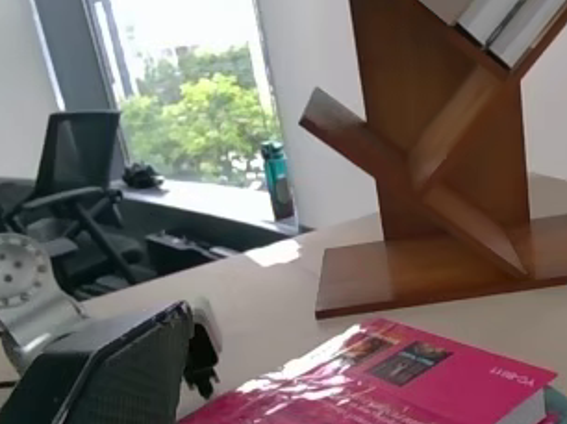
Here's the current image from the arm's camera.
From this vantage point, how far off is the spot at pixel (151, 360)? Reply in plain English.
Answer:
88 mm.
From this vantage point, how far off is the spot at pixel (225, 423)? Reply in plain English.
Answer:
412 mm.
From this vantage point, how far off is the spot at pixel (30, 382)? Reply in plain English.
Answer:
76 mm.
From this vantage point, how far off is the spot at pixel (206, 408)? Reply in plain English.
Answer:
432 mm.
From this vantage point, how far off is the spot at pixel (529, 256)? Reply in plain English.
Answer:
637 mm.
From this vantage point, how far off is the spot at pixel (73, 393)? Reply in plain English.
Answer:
72 mm.
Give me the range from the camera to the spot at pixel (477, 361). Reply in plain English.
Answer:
Maybe 398 mm.
